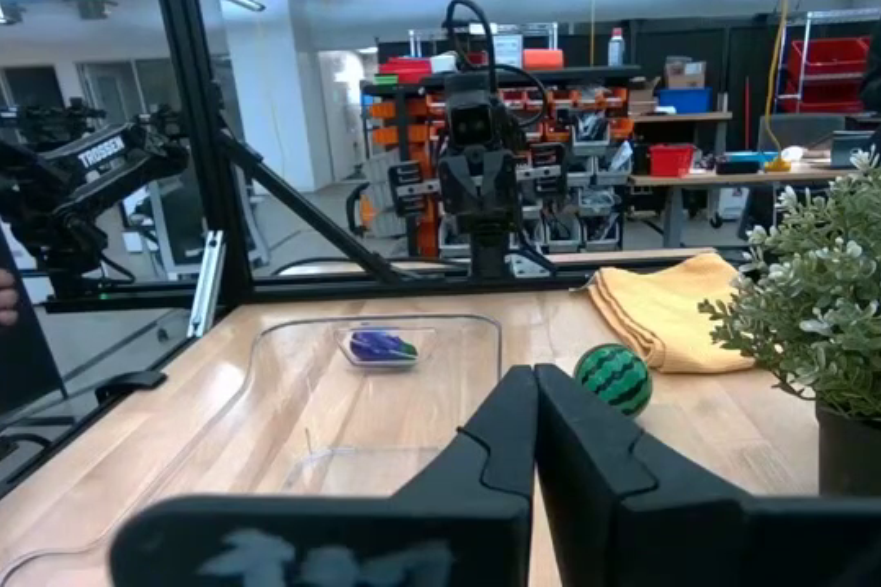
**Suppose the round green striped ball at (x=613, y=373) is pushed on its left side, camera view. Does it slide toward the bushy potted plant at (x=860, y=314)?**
yes

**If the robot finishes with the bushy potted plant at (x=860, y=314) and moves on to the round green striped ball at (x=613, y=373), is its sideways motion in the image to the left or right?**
left

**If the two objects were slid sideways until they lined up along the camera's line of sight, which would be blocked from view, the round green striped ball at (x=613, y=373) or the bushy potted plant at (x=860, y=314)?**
the round green striped ball

